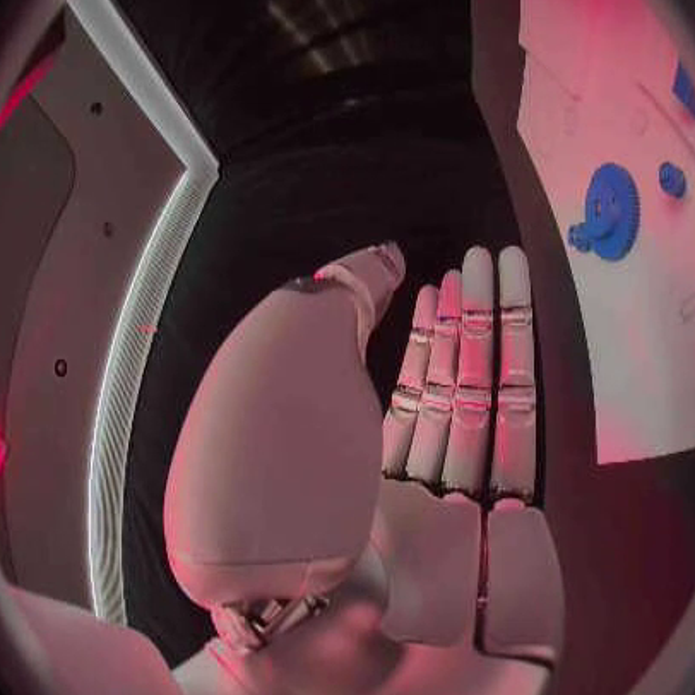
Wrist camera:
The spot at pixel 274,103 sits 91 cm from the camera.
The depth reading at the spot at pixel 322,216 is 81 cm.
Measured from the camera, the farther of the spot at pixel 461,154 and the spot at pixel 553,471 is the spot at pixel 461,154.
